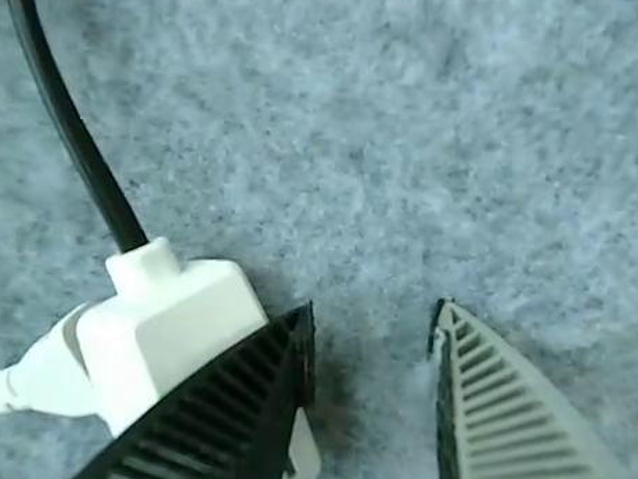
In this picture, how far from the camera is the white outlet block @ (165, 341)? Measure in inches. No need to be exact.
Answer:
4 inches.
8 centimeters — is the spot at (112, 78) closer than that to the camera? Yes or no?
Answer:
No.
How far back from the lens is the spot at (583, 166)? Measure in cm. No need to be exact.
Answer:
10 centimeters.
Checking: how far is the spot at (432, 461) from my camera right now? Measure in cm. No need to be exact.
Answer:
13 centimeters.
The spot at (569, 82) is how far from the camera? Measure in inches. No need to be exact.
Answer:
4 inches.
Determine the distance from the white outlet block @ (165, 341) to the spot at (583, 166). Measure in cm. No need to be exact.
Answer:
8 centimeters.
